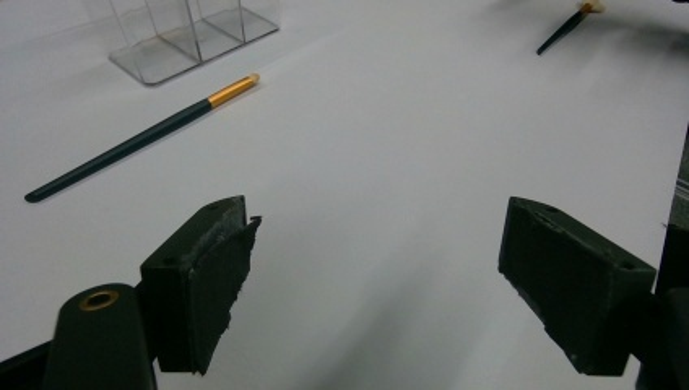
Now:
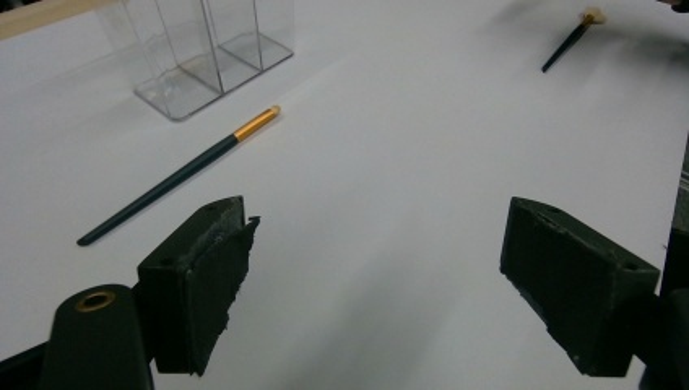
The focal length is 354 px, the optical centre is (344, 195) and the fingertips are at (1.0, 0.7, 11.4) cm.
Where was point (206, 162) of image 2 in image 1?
[175, 125]
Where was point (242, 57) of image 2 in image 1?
[226, 30]
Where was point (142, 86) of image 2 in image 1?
[117, 53]
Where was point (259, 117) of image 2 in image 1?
[236, 84]
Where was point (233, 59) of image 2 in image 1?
[216, 31]
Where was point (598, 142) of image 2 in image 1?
[595, 126]
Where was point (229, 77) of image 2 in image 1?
[210, 47]
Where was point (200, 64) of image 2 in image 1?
[181, 35]
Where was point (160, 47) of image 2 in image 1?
[138, 19]
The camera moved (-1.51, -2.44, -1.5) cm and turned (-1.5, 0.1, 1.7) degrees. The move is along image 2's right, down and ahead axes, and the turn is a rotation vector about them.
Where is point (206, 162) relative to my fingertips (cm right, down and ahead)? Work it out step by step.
In image 1: (175, 125)
Lens distortion: small
With the camera's turn undone = (175, 125) rotated by (1.5, -0.1, -1.7) degrees = (171, 120)
Disparity in y = 120 - 162 = -42 px
Pixels from centre = 120 - 195 = -75 px
Depth = (focal length * move down - pixels from centre * move ahead) / disparity = (354 * (-2.44) - (-75) * (-1.5)) / (-42) = (-863.76 - 112.5) / (-42) = -976.26 / (-42) = 23.2 cm
Right of the camera = (x - centre x) * depth / focal length = (206 - 344) * 23.2 / 354 = -9.0 cm
Down from the camera = (y - centre y) * depth / focal length = (162 - 195) * 23.2 / 354 = -2.2 cm
From the fingertips = (right, down, depth) - fingertips = (-9.0, -2.2, 23.2) - (1.0, 0.7, 11.4) = (-10.0, -2.9, 11.8) cm
Between the fingers? no
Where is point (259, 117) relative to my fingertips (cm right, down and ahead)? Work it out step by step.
In image 1: (236, 84)
Lens distortion: small
With the camera's turn undone = (236, 84) rotated by (1.5, -0.1, -1.7) degrees = (231, 77)
Disparity in y = 77 - 117 = -40 px
Pixels from centre = 77 - 195 = -118 px
Depth = (focal length * move down - pixels from centre * move ahead) / disparity = (354 * (-2.44) - (-118) * (-1.5)) / (-40) = (-863.76 - 177) / (-40) = -1040.76 / (-40) = 26.0 cm
Right of the camera = (x - centre x) * depth / focal length = (259 - 344) * 26.0 / 354 = -6.2 cm
Down from the camera = (y - centre y) * depth / focal length = (117 - 195) * 26.0 / 354 = -5.7 cm
From the fingertips = (right, down, depth) - fingertips = (-6.2, -5.7, 26.0) - (1.0, 0.7, 11.4) = (-7.2, -6.4, 14.6) cm
Between the fingers? no
